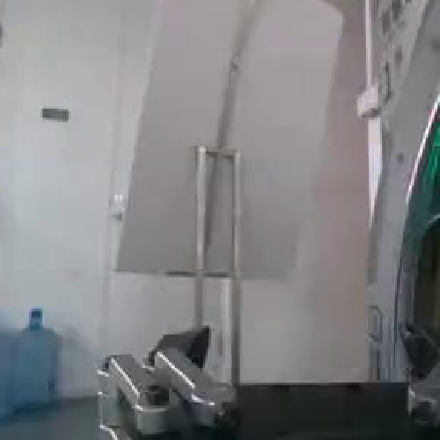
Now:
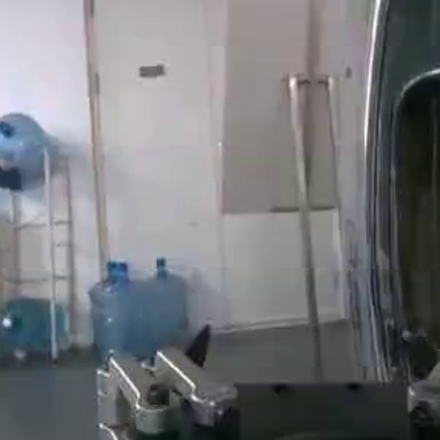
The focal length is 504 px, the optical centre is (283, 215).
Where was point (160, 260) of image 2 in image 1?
[36, 312]
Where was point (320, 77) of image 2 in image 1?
[228, 152]
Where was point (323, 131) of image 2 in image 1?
[227, 201]
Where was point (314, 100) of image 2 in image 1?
[219, 172]
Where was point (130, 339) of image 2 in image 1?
out of view
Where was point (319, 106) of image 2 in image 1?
[223, 178]
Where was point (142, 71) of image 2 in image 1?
[45, 113]
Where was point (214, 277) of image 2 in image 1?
[92, 335]
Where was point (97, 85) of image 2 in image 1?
out of view
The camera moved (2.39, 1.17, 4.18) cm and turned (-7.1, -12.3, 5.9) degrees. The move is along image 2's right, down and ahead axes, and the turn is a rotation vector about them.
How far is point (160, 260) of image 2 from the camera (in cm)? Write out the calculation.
Match in image 1: (36, 312)
Lens distortion: small
Without the rotation = (36, 312) rotated by (7.1, 12.3, -5.9) degrees = (169, 261)
Disparity in x = 169 − 160 = 9 px, too small to triangulate
Estimated depth ≈ 312.4 cm
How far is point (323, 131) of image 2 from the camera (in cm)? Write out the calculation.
Match in image 1: (227, 201)
Lens distortion: small
Without the rotation = (227, 201) rotated by (7.1, 12.3, -5.9) degrees = (331, 138)
Disparity in x = 331 − 323 = 8 px, too small to triangulate
Estimated depth ≈ 136.4 cm
